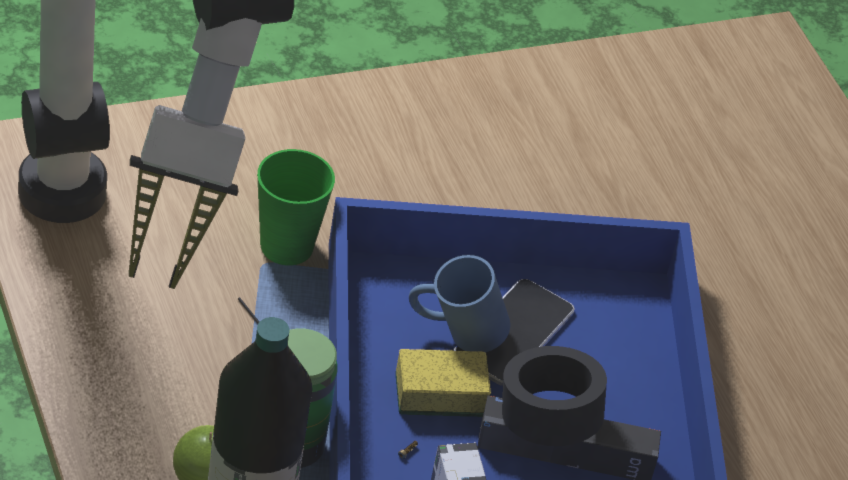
camera-to-surface at (210, 342) distance (m) = 2.71
which nearer the box at (590, 454) or the surface at (746, 126) = box at (590, 454)
the bottle at (261, 410) observed depth (m) = 2.33
larger camera distance the surface at (120, 93) or the cup at (292, 203) = surface at (120, 93)
the surface at (614, 374) z distance from camera (m) = 2.75
